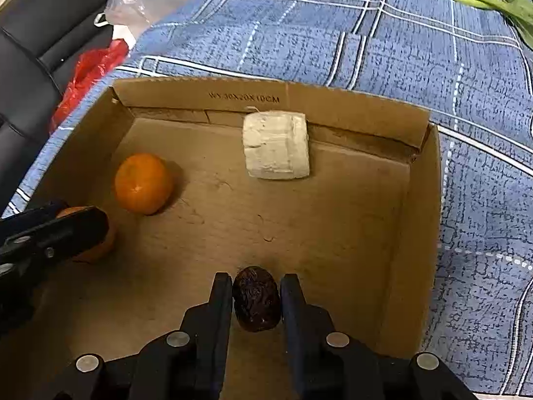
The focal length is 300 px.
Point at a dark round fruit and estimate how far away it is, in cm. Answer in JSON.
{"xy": [255, 290], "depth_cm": 11.6}
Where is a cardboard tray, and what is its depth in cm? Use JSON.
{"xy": [355, 227], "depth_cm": 13.9}
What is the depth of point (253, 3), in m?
0.251
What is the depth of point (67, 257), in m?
0.110
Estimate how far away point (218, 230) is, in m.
0.153
